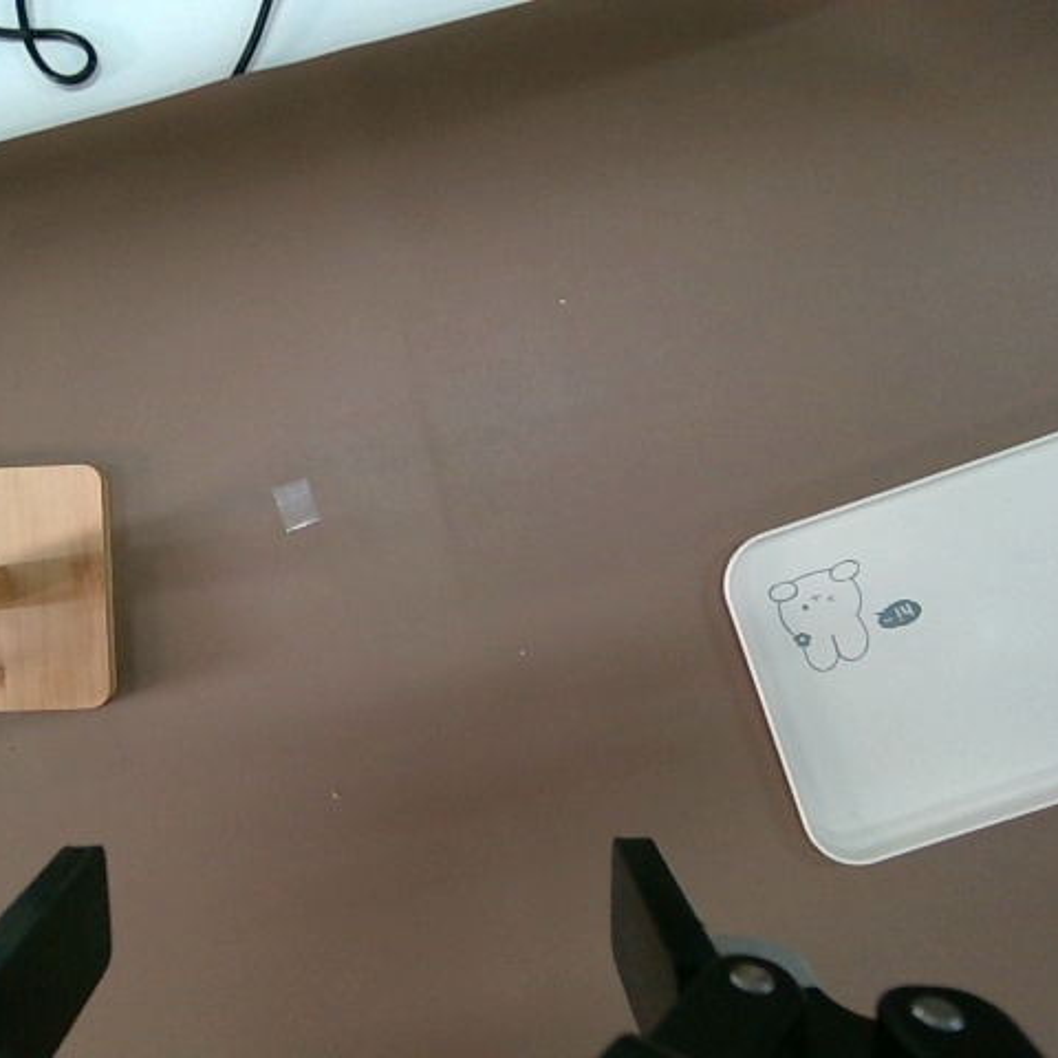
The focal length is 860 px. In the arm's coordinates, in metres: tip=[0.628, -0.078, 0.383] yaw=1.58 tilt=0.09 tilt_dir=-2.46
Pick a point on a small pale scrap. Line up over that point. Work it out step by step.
Small pale scrap: at (296, 508)
Spot straight below the gripper: (438, 623)
Gap right in the image ~ -0.092 m
Gap up in the image ~ 0.077 m
Image right, in the arm's axes = (cos(yaw), sin(yaw)) = (cos(1.58), sin(1.58)) = (-0.009, 1.000)
Image up, in the arm's axes = (-sin(yaw), cos(yaw)) = (-1.000, -0.009)
Move = gap right * image right + gap up * image up = -0.092 * (-0.009, 1.000) + 0.077 * (-1.000, -0.009) = (-0.076, -0.093) m
Goal = tip + move = (0.628, -0.078) + (-0.076, -0.093) = (0.552, -0.171) m
Length of the move = sqrt((-0.076)**2 + (-0.093)**2) = 0.120 m
Lined up to begin with (within 0.02 m)? 0.120 >= 0.02, so no
